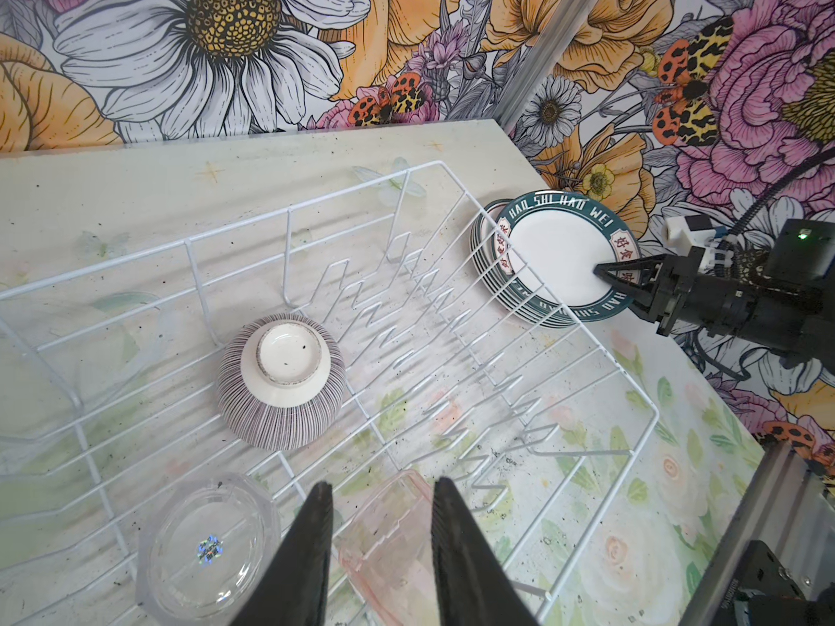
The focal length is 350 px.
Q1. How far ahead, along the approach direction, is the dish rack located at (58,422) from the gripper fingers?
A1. 14.8 cm

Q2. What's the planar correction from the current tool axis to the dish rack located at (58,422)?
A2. Left 25.2 cm; down 11.5 cm

